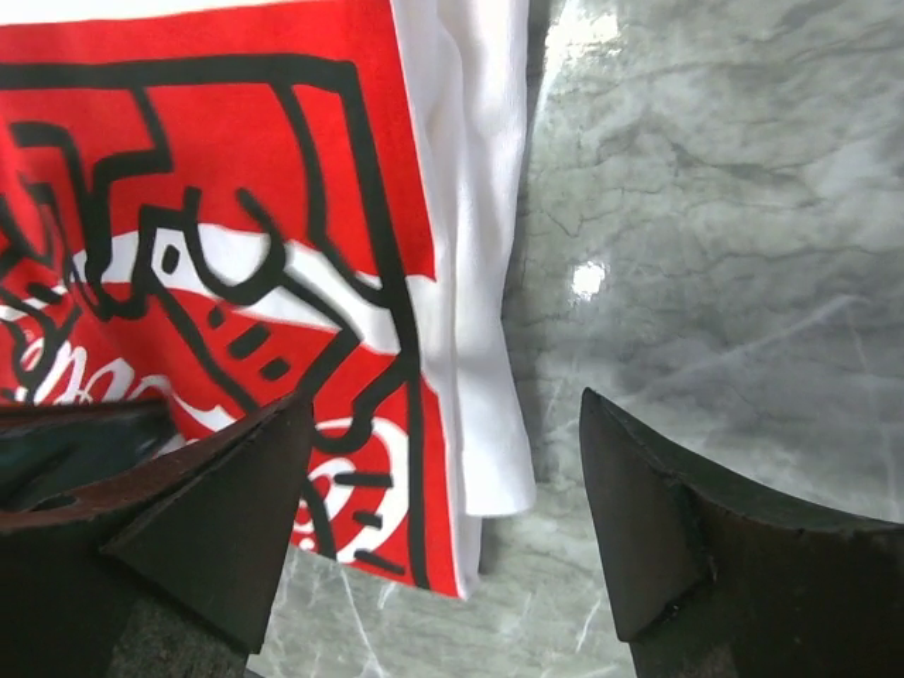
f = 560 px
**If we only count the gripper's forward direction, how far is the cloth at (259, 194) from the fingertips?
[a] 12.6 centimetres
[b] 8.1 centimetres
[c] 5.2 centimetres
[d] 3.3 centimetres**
c

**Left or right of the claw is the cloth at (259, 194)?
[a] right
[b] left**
b

